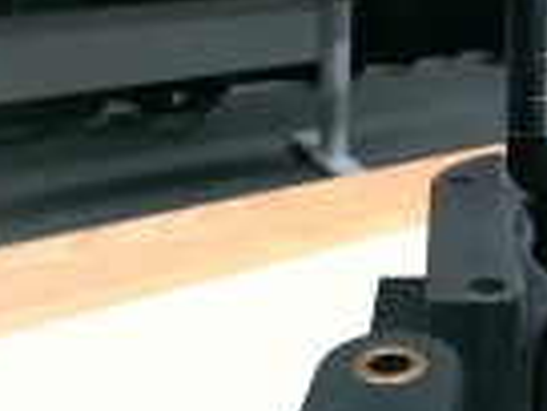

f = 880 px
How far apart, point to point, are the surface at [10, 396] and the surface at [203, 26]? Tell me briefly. About 1513 mm, straight-line.
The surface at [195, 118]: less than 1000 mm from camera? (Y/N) N.
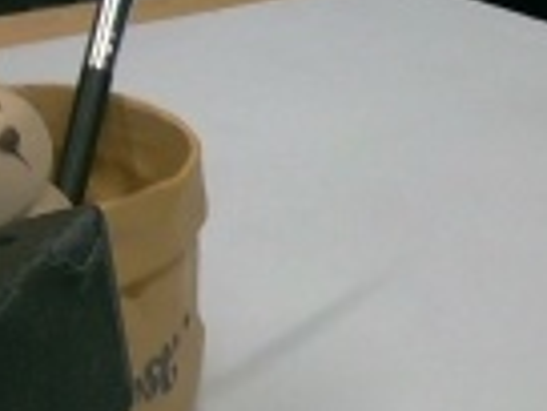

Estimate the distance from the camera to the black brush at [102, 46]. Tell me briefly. 228 mm.
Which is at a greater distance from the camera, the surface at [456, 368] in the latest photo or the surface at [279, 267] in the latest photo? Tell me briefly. the surface at [279, 267] in the latest photo
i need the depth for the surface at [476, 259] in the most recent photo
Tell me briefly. About 323 mm from the camera.
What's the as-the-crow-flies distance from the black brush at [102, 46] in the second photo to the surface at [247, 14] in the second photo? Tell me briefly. Approximately 369 mm.
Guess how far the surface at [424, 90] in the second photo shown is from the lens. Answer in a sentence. The depth is 486 mm.
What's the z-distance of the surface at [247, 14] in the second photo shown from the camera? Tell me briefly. Looks like 587 mm.
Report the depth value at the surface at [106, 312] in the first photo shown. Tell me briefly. About 353 mm from the camera.
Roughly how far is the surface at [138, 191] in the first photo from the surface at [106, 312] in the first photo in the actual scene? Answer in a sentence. They're about 1563 mm apart.
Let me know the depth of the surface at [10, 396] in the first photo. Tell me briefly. About 307 mm.
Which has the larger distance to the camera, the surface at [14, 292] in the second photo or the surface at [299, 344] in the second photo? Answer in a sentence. I think the surface at [299, 344] in the second photo.
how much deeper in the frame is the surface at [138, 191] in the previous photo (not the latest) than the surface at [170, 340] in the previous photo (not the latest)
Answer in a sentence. Depth difference is 1567 mm.
